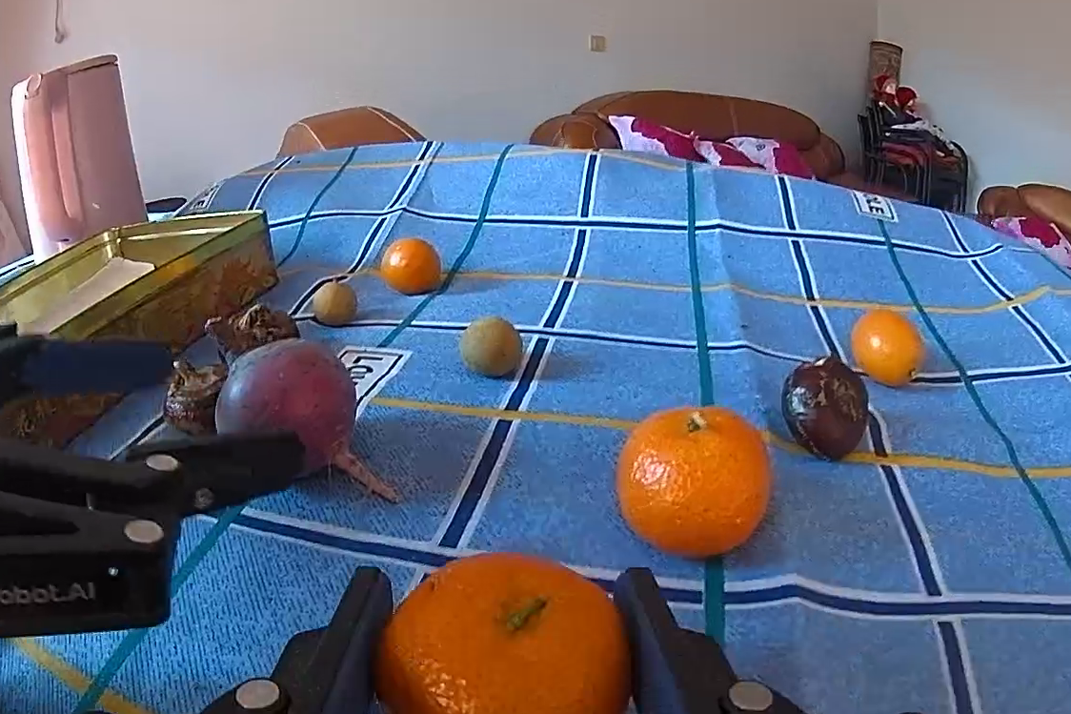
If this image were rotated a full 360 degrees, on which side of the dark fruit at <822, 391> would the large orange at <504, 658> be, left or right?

Left.

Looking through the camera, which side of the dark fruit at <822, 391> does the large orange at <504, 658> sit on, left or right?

Left.

